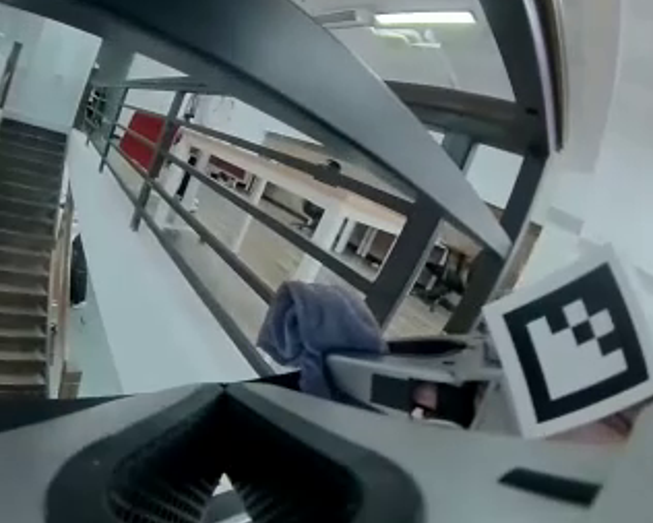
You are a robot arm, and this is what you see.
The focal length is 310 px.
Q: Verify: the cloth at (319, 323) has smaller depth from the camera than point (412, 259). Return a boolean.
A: true
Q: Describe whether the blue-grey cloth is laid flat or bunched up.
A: The cloth is bunched up and draped over an edge.
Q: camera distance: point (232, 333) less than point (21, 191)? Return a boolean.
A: true
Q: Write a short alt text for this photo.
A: A tilted wide-angle view from a gripper camera shows a metal railing, a staircase and an indoor space beyond.
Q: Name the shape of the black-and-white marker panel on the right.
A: Roughly square
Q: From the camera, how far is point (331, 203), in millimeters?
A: approx. 1040 millimeters
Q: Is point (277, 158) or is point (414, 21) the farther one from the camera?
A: point (414, 21)
